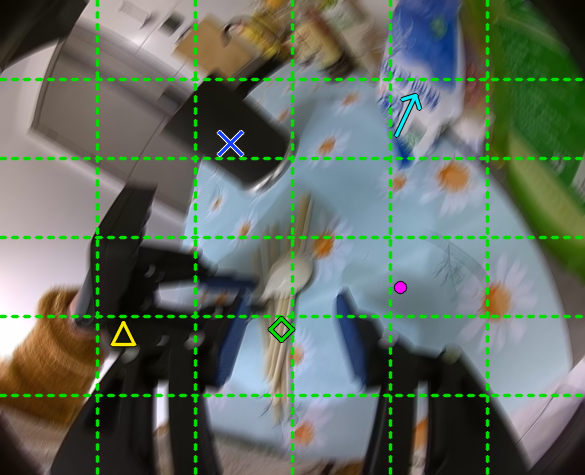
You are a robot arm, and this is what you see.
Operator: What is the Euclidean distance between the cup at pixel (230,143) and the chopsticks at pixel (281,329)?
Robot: Best guess: 21.9 centimetres.
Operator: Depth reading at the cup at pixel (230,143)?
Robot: Around 25.1 centimetres.
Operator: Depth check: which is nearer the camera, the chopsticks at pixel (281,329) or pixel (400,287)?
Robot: That would be pixel (400,287).
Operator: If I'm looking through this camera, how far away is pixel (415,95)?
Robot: Approximately 15.0 centimetres.
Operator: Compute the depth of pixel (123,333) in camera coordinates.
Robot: Around 11.9 centimetres.
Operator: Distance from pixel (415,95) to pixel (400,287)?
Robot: Best guess: 17.2 centimetres.
